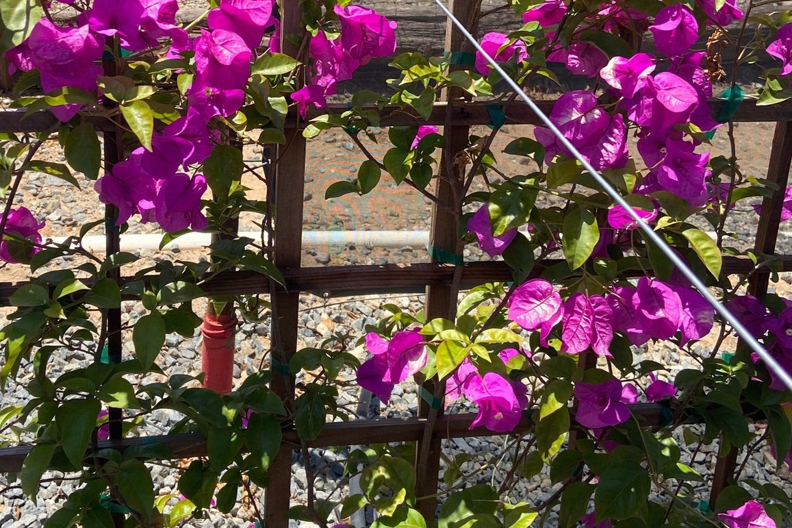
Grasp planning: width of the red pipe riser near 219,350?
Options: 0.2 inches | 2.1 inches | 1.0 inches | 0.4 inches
2.1 inches
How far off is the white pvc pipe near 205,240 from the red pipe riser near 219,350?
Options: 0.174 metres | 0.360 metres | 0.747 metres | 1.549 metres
0.747 metres
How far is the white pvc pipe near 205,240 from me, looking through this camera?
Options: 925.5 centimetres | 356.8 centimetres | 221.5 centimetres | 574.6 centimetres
356.8 centimetres
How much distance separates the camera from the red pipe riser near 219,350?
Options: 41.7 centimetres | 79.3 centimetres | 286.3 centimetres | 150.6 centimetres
286.3 centimetres
